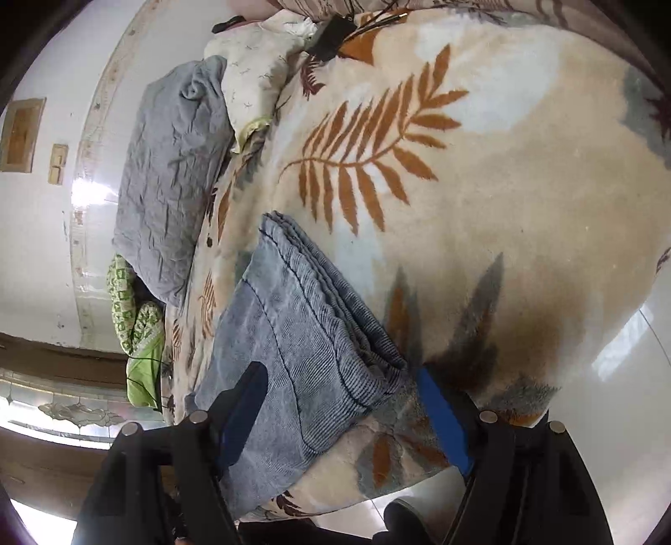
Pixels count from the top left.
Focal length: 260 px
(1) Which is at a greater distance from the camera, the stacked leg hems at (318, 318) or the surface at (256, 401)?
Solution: The stacked leg hems at (318, 318)
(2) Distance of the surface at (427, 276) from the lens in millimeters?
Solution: 115 mm
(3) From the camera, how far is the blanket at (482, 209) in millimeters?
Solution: 95 mm
